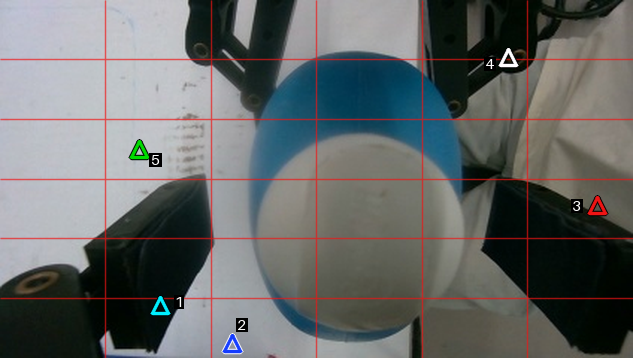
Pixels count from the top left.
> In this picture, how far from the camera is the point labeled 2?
0.348 m
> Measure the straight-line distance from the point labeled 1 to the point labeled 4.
0.114 m
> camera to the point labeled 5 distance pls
0.348 m
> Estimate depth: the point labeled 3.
0.377 m
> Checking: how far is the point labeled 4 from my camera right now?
0.084 m
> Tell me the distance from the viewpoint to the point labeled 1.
0.087 m
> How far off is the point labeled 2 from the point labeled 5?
0.232 m
